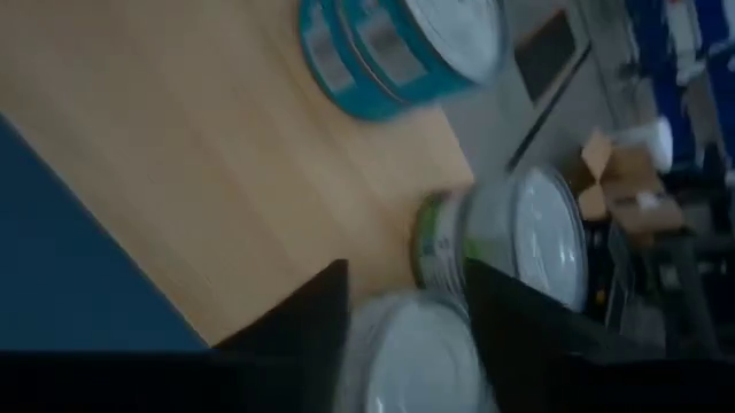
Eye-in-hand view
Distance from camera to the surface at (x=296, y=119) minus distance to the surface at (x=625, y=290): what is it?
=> -2.09 m.
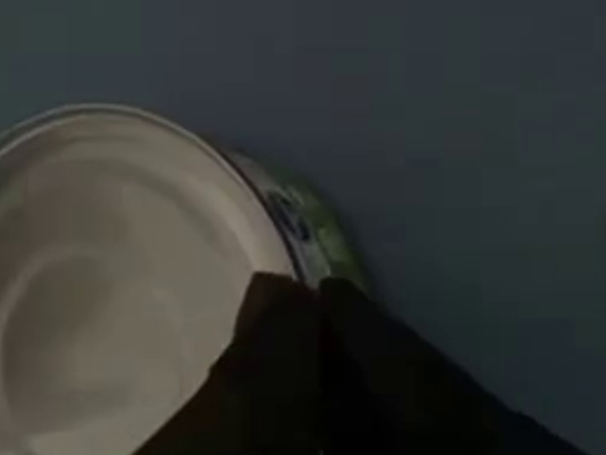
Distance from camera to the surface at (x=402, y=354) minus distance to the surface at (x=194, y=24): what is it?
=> -0.07 m.
